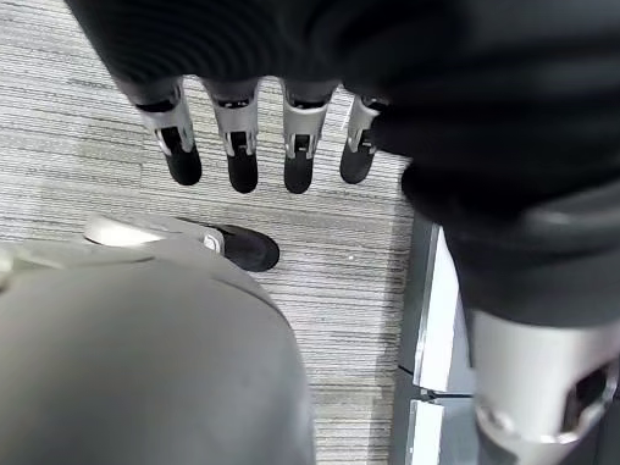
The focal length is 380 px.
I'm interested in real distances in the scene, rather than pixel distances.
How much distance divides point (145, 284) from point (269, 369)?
4.2 centimetres

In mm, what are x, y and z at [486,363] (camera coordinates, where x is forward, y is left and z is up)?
(62, -29, -22)

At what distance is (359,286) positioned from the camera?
0.662 meters

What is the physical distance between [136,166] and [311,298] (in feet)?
1.130

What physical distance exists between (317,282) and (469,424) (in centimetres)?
30.6

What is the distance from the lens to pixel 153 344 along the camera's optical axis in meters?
0.084

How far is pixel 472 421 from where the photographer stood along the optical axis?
1.747 ft

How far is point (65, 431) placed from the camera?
57mm

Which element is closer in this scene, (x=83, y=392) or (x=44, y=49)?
(x=83, y=392)

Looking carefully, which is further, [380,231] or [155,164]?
[380,231]

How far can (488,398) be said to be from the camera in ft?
0.210

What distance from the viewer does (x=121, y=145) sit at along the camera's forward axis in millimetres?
579

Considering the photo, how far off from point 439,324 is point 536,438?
19.64 inches

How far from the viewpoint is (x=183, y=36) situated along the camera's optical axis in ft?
0.235

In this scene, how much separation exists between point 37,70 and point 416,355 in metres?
0.679

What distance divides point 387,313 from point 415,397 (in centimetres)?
16.8

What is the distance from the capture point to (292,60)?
7.8cm

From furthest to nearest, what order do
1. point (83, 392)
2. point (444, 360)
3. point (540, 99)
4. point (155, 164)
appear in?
point (155, 164)
point (444, 360)
point (83, 392)
point (540, 99)

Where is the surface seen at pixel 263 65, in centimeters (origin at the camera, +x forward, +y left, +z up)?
(8.0, 1.0, 3.3)

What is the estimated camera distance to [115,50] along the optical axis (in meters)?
0.079

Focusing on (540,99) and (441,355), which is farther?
(441,355)

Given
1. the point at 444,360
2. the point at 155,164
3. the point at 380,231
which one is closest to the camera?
the point at 444,360

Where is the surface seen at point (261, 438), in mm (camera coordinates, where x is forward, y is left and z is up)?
(81, 11, -46)
